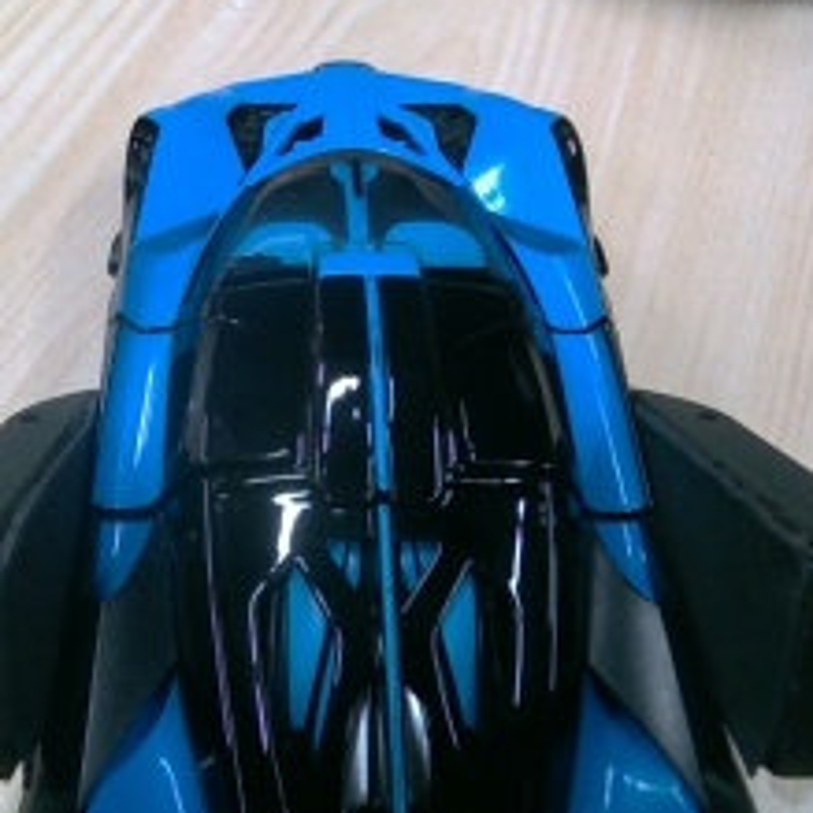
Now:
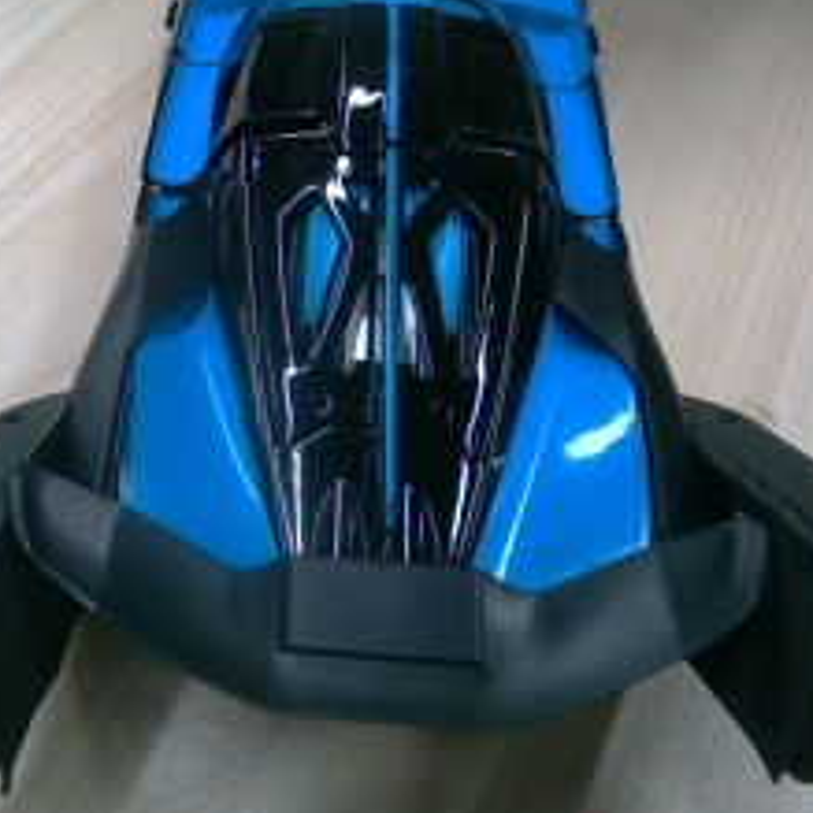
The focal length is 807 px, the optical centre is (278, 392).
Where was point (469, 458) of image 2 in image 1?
out of view
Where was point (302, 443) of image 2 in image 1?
out of view
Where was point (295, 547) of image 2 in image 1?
out of view
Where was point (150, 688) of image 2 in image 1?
out of view
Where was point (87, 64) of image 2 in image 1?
[9, 307]
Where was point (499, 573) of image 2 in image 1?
out of view
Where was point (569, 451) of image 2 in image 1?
out of view
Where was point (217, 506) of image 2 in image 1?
out of view
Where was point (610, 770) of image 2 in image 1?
out of view
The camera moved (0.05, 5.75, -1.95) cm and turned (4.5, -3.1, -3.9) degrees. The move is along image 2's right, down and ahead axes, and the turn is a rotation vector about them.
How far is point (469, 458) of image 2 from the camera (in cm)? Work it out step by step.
Match in image 1: out of view, so can't triangulate
Estimated depth ~ 7.1 cm
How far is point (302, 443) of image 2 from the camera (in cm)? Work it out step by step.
Match in image 1: out of view, so can't triangulate
Estimated depth ~ 7.1 cm
